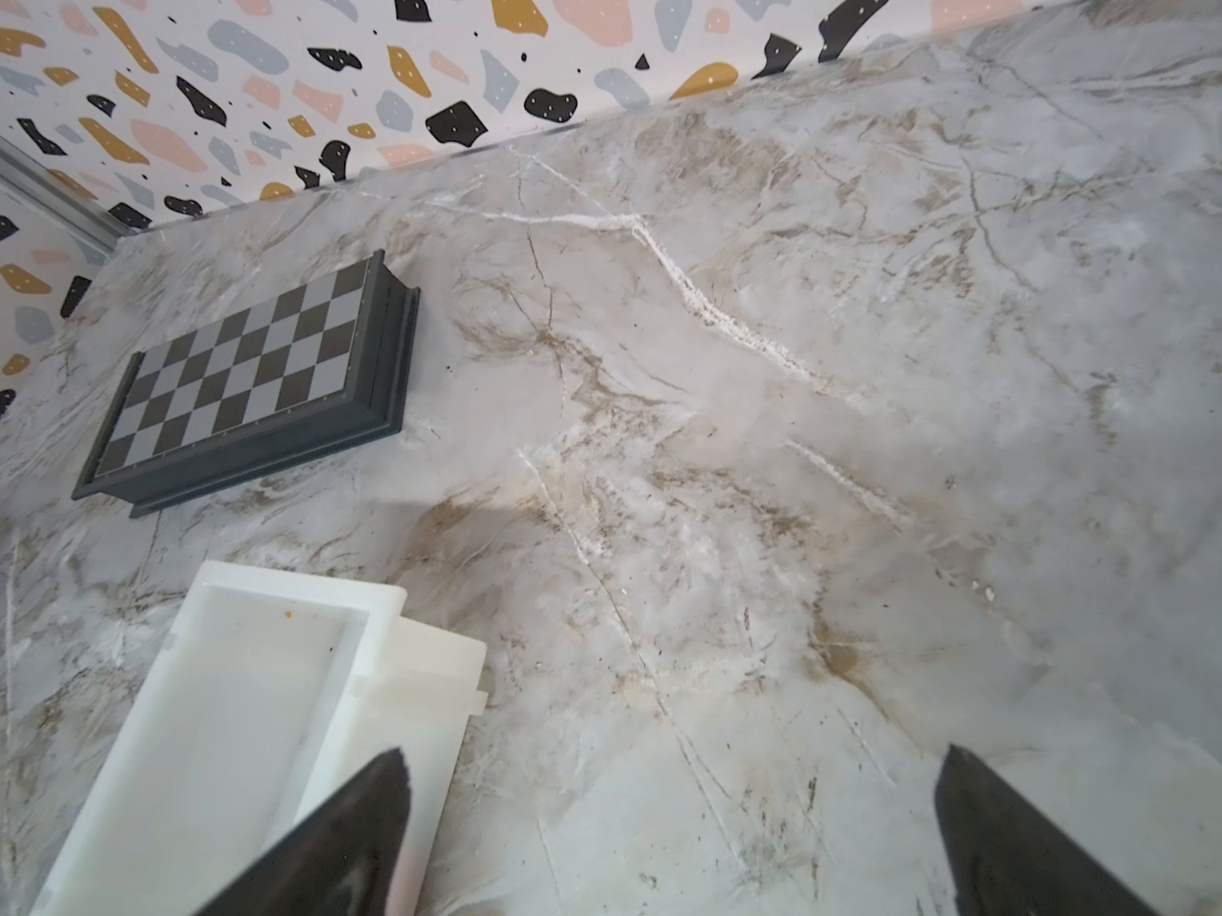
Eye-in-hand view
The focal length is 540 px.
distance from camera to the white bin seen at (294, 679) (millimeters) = 280
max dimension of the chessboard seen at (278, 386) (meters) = 0.25
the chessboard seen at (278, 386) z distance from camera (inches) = 14
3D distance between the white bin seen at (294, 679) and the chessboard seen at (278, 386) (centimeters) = 18
